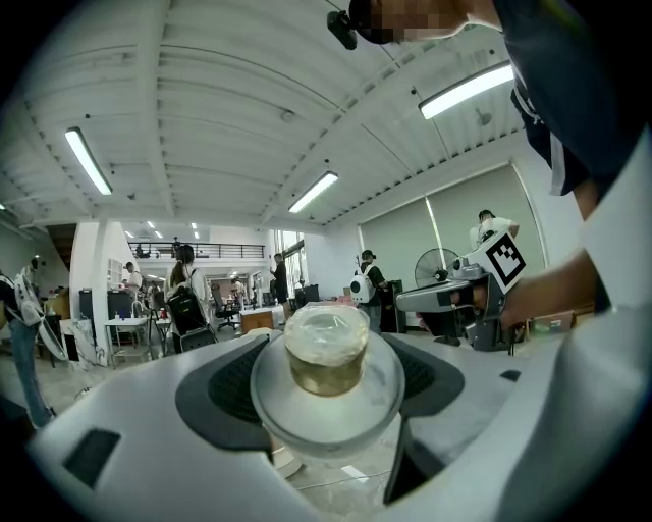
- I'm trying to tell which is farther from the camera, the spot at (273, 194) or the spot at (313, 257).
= spot at (313, 257)
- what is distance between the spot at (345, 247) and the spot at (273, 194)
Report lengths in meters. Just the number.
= 2.38
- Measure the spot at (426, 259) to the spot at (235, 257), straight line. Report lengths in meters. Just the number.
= 5.77
